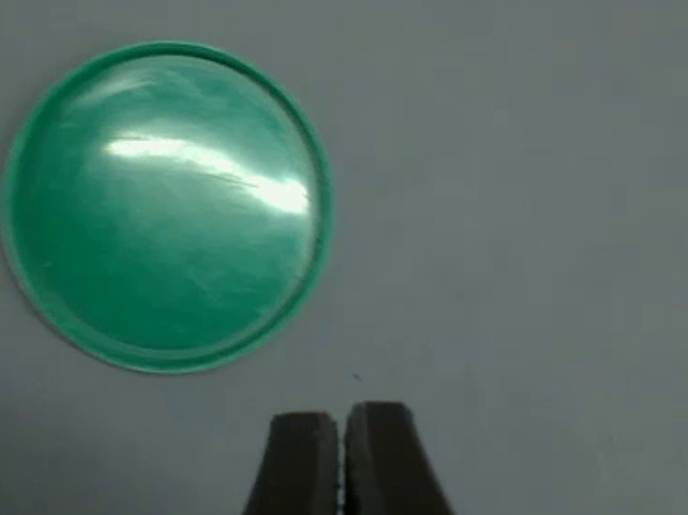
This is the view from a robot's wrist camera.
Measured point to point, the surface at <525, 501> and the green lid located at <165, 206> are 12.4 centimeters apart.
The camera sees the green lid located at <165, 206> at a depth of 29.8 centimeters.
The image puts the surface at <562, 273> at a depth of 31.1 centimeters.
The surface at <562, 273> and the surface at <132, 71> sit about 12.9 centimeters from each other.
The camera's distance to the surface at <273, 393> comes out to 30.3 centimeters.
